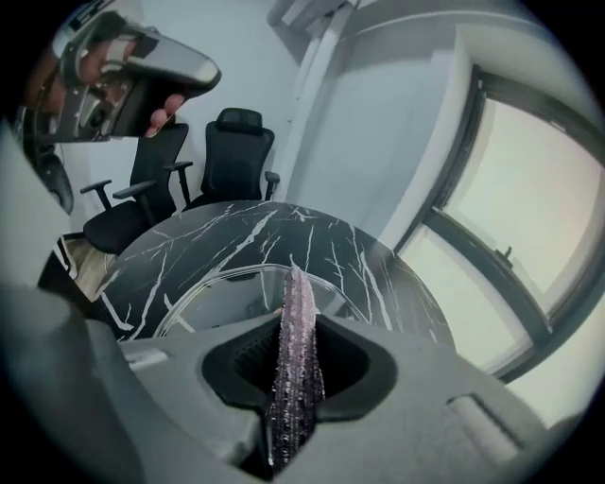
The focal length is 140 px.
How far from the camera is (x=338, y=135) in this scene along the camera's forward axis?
0.69 meters

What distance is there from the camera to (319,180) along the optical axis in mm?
881

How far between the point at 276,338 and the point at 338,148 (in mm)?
885

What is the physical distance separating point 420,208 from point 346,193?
1.256ft

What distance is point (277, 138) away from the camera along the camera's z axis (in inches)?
38.33

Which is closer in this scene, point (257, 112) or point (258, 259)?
point (258, 259)

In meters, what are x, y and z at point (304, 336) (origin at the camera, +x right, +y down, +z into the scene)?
(0.001, 0.061, 0.080)

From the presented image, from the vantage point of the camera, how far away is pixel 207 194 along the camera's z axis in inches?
38.85

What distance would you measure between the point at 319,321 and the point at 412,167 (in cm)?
57.6

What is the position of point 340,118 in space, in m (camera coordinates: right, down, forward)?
(0.216, -0.719, 0.663)

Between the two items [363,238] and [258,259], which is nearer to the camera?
[258,259]

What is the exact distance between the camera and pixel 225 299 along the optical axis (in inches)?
7.45

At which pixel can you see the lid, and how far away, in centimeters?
(222, 301), 18.5 centimeters

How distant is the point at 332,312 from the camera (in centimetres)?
22.7

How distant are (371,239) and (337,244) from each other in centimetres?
20.2

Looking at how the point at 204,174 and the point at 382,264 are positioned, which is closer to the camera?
the point at 382,264

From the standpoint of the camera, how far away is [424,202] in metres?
0.55

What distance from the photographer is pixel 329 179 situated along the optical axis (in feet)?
2.61
